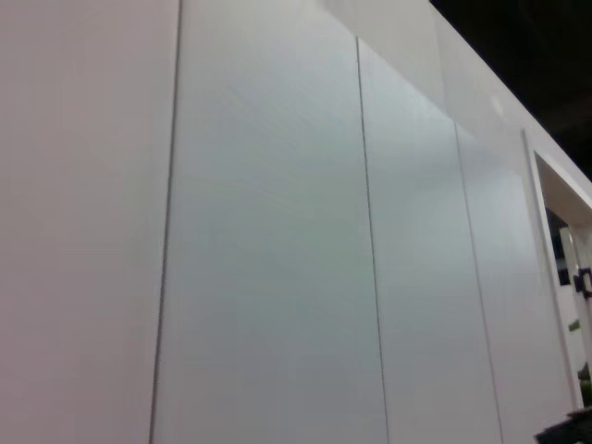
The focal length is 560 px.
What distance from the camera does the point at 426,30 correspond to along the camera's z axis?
50.99 inches

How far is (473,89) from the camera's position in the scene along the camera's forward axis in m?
1.455

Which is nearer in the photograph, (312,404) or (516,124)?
(312,404)

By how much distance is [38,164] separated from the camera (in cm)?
48.1

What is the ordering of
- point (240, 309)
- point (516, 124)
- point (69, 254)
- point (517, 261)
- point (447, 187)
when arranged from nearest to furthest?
point (69, 254) < point (240, 309) < point (447, 187) < point (517, 261) < point (516, 124)

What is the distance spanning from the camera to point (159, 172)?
0.582 meters

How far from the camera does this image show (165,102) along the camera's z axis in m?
0.610

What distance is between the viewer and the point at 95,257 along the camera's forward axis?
504 mm

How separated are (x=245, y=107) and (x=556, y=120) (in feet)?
11.681

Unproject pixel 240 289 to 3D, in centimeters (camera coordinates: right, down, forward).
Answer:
(-5.6, 7.4, 63.4)

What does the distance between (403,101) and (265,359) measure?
25.93 inches

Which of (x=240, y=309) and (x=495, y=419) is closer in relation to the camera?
(x=240, y=309)

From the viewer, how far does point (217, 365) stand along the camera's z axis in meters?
0.583

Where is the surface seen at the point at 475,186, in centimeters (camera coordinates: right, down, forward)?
(42.5, -8.7, 129.6)

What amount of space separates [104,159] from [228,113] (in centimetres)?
20.0

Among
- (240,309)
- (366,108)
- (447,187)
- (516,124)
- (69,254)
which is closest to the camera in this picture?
(69,254)

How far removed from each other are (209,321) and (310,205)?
255 millimetres

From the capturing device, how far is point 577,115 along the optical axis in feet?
12.059

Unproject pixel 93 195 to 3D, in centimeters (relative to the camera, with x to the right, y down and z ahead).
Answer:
(-17.8, -2.6, 51.6)

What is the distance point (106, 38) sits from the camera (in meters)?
0.567

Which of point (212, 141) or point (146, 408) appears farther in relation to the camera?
point (212, 141)

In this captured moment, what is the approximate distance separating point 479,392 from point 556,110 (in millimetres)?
3156

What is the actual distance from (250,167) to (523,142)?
1.248 metres
